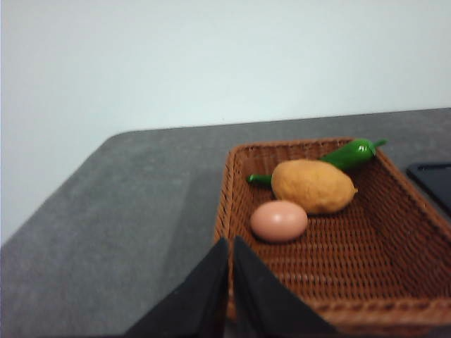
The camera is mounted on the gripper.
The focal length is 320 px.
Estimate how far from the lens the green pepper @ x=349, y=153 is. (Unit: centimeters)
The camera is 39.6 cm from the green pepper @ x=349, y=153.
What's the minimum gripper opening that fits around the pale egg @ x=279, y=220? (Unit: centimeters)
I'd estimate 5.9 cm.
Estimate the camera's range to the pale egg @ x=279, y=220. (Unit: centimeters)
Close to 32.1 cm.
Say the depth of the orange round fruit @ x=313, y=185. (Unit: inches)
The depth is 13.6 in.
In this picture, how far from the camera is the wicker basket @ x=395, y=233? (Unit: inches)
Roughly 12.4 in from the viewpoint.
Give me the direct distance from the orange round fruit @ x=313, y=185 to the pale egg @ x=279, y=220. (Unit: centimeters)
That's roughly 5.8 cm.
